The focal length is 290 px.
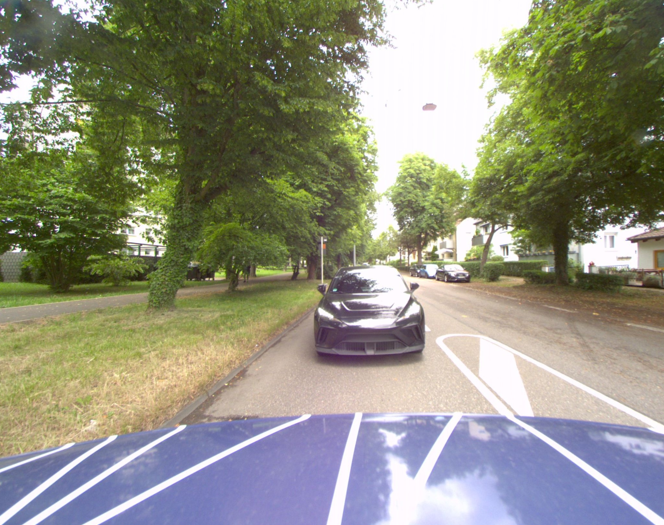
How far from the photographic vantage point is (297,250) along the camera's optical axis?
15173mm

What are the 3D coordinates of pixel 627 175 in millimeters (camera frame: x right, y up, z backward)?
(11346, 3325, -10256)

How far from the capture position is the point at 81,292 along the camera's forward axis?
15956 millimetres

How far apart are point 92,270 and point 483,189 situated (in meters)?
23.3

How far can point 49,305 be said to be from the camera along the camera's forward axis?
10781mm

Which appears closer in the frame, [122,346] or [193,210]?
[122,346]

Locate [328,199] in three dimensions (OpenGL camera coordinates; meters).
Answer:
(-0.11, 3.69, -17.46)

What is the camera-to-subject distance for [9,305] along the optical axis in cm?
1055

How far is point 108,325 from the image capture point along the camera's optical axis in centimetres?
738

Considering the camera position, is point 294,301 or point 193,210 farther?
point 294,301

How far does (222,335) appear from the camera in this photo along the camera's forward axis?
617 cm

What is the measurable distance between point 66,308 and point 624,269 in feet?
87.6

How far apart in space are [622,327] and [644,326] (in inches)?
26.6

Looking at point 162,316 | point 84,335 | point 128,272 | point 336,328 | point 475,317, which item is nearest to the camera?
point 336,328

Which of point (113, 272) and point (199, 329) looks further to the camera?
point (113, 272)

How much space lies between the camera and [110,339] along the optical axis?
6.05 meters

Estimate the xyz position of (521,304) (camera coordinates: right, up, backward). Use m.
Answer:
(7.05, -1.54, -10.20)

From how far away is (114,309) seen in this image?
10.2 metres

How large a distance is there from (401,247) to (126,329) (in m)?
52.5

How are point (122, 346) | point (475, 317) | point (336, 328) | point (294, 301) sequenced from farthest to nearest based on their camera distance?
point (294, 301), point (475, 317), point (122, 346), point (336, 328)

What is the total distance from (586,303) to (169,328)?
1348cm

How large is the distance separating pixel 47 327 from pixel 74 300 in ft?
17.9

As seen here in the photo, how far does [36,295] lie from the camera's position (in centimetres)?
1474
